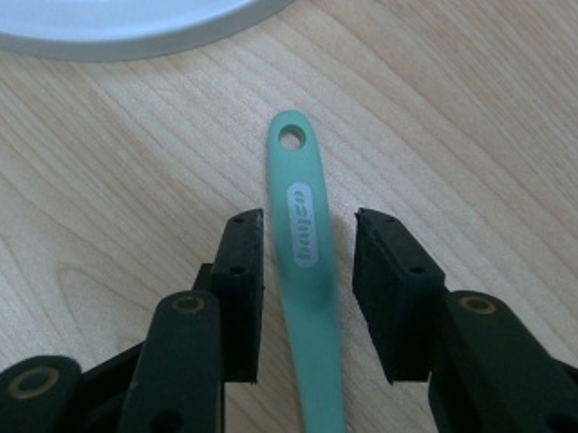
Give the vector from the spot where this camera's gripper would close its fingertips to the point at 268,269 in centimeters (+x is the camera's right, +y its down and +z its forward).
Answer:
(-1.2, 0.9, 0.3)

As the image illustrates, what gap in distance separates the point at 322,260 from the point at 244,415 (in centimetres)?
5.3

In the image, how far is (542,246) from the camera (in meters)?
0.127

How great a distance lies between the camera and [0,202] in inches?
4.54

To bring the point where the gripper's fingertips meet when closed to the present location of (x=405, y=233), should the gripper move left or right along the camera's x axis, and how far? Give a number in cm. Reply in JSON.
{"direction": "right", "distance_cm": 2.0}

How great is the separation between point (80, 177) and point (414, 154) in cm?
10.4

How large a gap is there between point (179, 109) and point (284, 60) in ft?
0.119

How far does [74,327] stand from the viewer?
4.56 inches

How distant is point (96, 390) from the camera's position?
6.0 cm

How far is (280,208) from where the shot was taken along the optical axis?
0.116 m

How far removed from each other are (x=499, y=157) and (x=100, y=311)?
0.133 m

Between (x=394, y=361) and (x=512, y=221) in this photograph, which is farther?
(x=512, y=221)

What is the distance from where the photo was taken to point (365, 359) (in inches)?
4.82

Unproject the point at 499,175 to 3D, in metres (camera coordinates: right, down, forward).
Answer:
(0.067, -0.013, 0.127)

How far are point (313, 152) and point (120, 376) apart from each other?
79 millimetres

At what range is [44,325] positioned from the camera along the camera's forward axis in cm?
11.5

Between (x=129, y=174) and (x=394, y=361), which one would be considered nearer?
(x=394, y=361)

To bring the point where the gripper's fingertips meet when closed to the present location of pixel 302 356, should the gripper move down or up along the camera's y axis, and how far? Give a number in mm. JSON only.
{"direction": "down", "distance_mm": 35}

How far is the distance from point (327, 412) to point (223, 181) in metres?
0.076

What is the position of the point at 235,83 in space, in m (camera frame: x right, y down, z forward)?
(-0.017, -0.041, 0.122)

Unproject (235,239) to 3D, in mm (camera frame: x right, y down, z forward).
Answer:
(-11, 5, 83)

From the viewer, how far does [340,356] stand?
11.8 cm

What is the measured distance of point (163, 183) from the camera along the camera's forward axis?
0.119 m

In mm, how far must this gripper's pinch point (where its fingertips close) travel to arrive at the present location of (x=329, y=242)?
7
